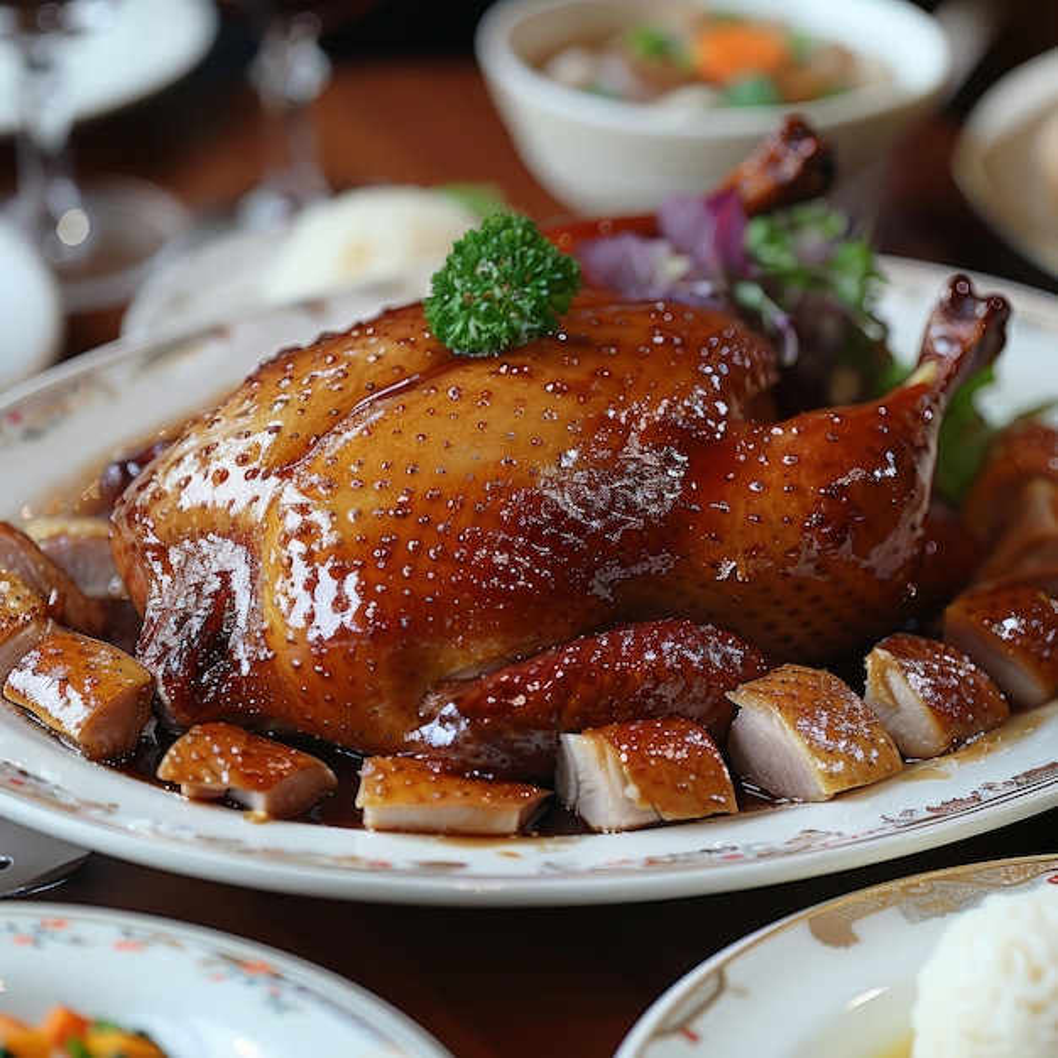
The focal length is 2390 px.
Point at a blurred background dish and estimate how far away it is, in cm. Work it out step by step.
Position in the image: (308, 259)
Opposite edges: (125, 310), (477, 215)
Size in the image = sqrt((477 - 125)^2 + (310 - 215)^2) = 365 px
True size: about 14.8 cm
Depth = focal length * true size / size in the image = 2390 * 14.8 / 365 = 96.9 cm
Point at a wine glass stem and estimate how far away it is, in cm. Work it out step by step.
Position in the image: (48, 154)
Opposite edges: (36, 34), (58, 262)
Size in the image = sqrt((58 - 36)^2 + (262 - 34)^2) = 229 px
True size: about 10.2 cm
Depth = focal length * true size / size in the image = 2390 * 10.2 / 229 = 106.5 cm
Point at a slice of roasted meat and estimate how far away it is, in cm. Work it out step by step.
Position in the image: (441, 800)
Opposite edges: (359, 790), (538, 810)
Size in the image = sqrt((538 - 359)^2 + (810 - 790)^2) = 180 px
True size: about 4.8 cm
Depth = focal length * true size / size in the image = 2390 * 4.8 / 180 = 63.7 cm
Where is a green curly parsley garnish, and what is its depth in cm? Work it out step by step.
Position in the image: (501, 288)
Opposite edges: (433, 332), (560, 250)
Size in the image = sqrt((560 - 433)^2 + (332 - 250)^2) = 151 px
True size: about 4.4 cm
Depth = focal length * true size / size in the image = 2390 * 4.4 / 151 = 69.6 cm
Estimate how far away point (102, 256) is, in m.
1.052
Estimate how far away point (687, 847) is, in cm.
63.3
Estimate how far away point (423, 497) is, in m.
0.665
